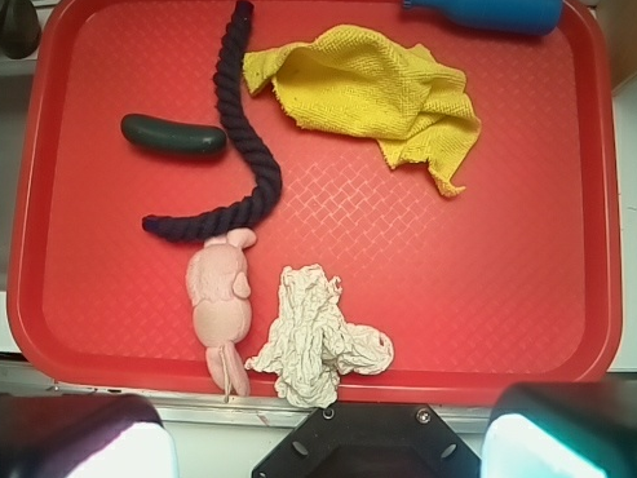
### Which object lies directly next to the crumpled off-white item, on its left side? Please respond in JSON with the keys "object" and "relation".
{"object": "pink toy", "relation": "left of the crumpled off-white item"}

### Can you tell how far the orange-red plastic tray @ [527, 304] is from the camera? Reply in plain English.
It's about 28.5 cm away.

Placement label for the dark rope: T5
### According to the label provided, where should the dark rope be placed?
The dark rope should be placed at T5.

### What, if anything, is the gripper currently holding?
Nothing.

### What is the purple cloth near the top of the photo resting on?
The cloth near the top is yellow rather than purple, and it is resting on the red tray.

